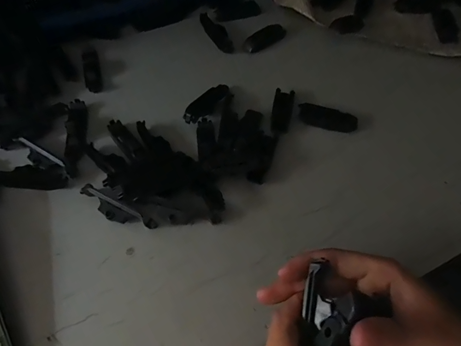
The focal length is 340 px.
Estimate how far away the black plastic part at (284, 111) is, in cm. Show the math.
Edges: (285, 92), (278, 133)
Physical span ~ 4.8 cm
Apparent span = sqrt((285 - 278)**2 + (133 - 92)**2) = 42 px
Depth = focal length * physical span / apparent span = 340 * 4.8 / 42 = 38.9 cm
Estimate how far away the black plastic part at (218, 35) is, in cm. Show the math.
Edges: (200, 13), (232, 52)
Physical span ~ 6.7 cm
Apparent span = sqrt((232 - 200)**2 + (52 - 13)**2) = 50 px
Depth = focal length * physical span / apparent span = 340 * 6.7 / 50 = 45.6 cm
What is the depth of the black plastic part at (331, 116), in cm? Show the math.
Edges: (299, 112), (357, 125)
Physical span ~ 6.7 cm
Apparent span = sqrt((357 - 299)**2 + (125 - 112)**2) = 59 px
Depth = focal length * physical span / apparent span = 340 * 6.7 / 59 = 38.6 cm
